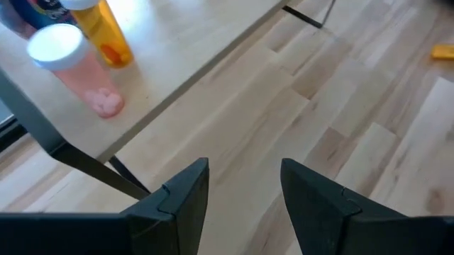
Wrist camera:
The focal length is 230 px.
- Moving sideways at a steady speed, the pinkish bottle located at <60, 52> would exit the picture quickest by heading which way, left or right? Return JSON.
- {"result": "left"}
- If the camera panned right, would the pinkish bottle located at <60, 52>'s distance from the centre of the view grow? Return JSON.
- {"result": "yes"}
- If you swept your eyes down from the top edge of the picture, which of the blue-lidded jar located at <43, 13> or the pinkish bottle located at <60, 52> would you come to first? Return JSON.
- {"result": "the blue-lidded jar"}
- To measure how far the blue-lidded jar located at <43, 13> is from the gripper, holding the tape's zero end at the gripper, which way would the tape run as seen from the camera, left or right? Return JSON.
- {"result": "left"}
